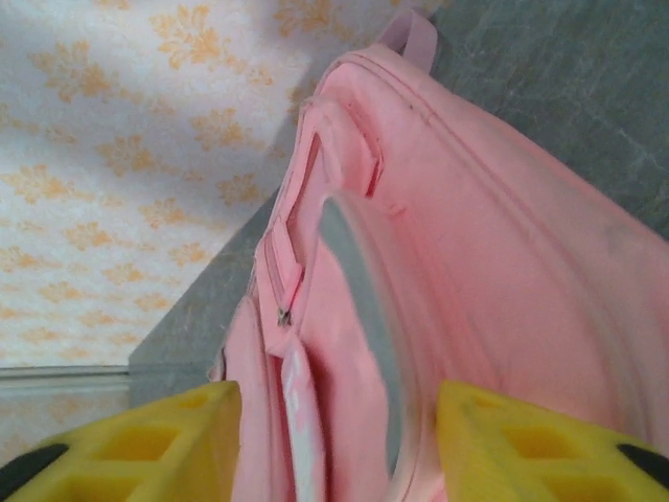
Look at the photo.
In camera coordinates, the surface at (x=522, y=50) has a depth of 279 millimetres.
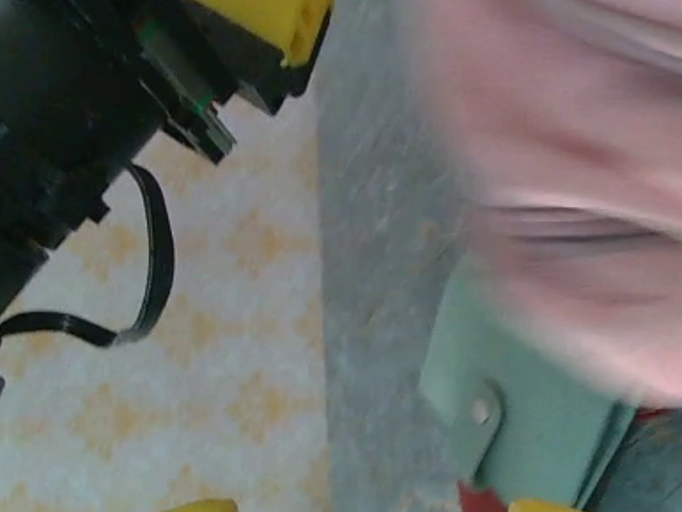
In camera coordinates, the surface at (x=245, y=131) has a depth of 601 millimetres.
